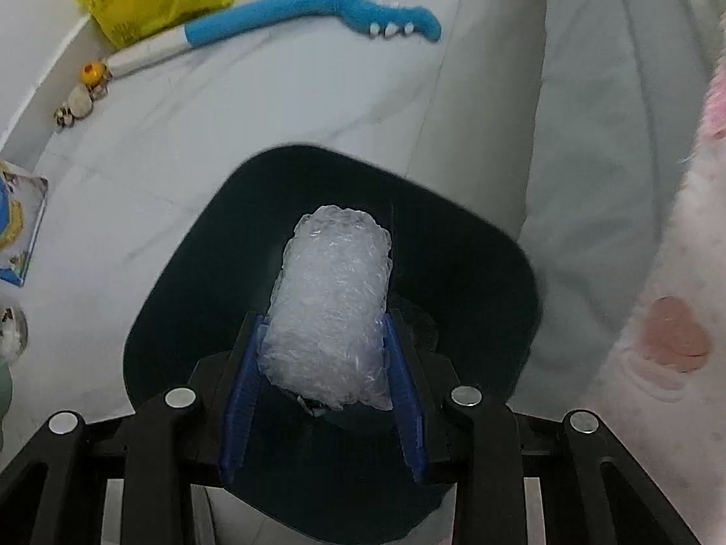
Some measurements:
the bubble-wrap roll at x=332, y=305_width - 3.4 cm
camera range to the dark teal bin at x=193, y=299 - 28.4 cm
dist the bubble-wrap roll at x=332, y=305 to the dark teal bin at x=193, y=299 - 20.4 cm
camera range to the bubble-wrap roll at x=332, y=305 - 10.9 cm
